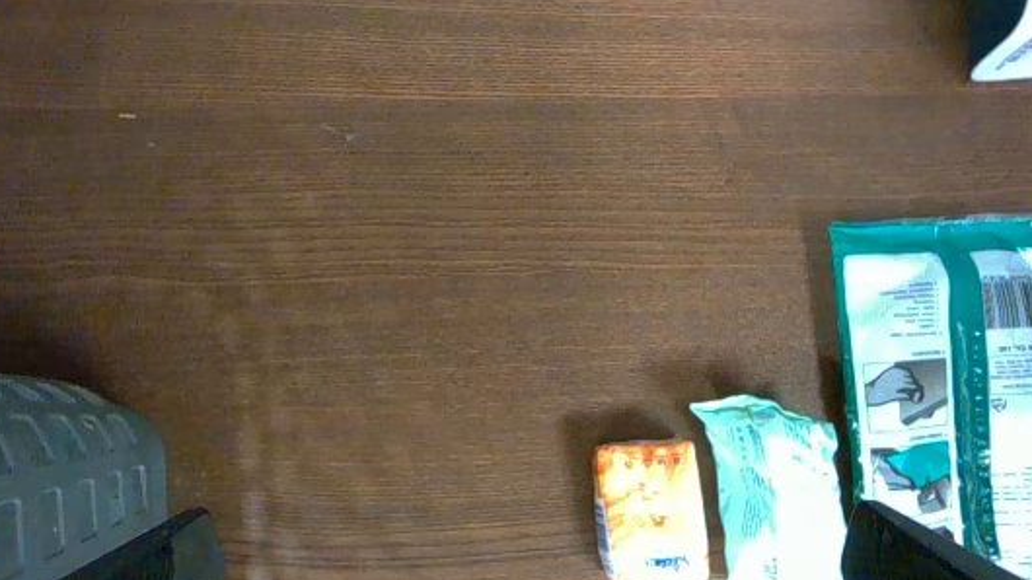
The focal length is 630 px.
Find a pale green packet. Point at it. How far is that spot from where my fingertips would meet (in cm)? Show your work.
Where the fingertips would meet: at (531, 542), depth ≈ 9.5 cm
Pale green packet: at (775, 446), depth ≈ 32.2 cm
Ahead = object depth − fingertip depth = 32.2 − 9.5 = 22.7 cm
Right of the fingertips ≈ 12.2 cm
Down from the fingertips ≈ 3.2 cm
Straight-line distance = √(ahead² + right² + down²) = √(22.7² + 12.2² + 3.2²) = 26.0 cm
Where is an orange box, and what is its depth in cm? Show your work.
Location: (649, 503)
Edges: (596, 518), (701, 510)
Apparent size = √((701 − 596)² + (518 − 510)²) = 105 px
Real size ≈ 5.6 cm
Distance = focal length × real size / apparent size = 630 × 5.6 / 105 = 33.6 cm
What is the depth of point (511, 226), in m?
0.368
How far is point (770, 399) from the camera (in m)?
0.368
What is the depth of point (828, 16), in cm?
38.9
